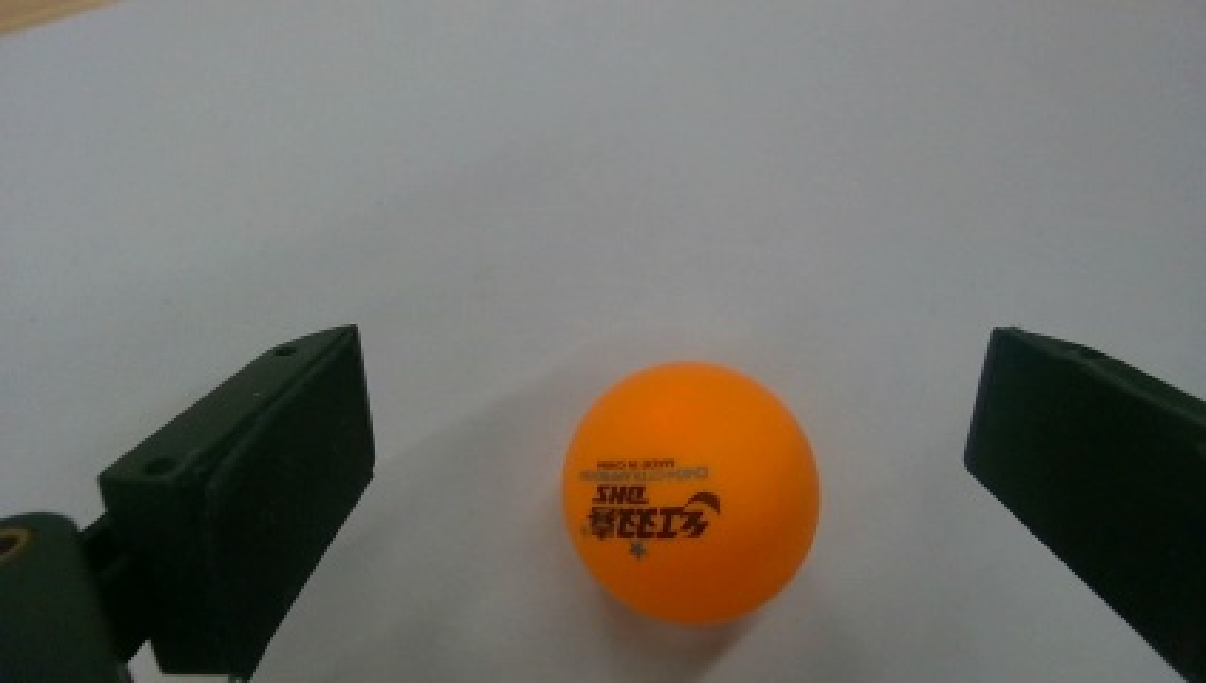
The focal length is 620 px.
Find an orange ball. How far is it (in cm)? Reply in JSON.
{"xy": [689, 493], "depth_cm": 8.1}
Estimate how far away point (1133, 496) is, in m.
0.068
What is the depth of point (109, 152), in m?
0.146
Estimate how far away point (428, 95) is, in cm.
16.5
